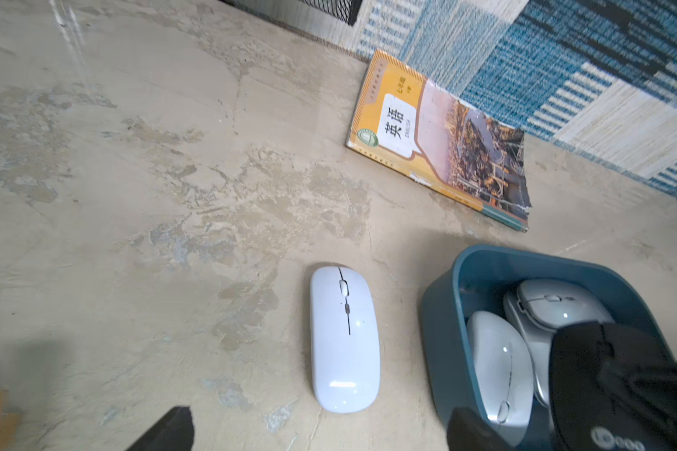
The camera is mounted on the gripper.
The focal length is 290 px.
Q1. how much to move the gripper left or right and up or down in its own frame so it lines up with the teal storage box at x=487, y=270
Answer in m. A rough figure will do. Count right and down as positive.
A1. 0.16, 0.05

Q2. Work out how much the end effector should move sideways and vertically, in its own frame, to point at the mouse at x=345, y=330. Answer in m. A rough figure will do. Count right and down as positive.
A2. 0.02, 0.06

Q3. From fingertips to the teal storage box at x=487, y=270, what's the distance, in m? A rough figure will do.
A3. 0.25

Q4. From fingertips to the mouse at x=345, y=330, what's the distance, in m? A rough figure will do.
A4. 0.13

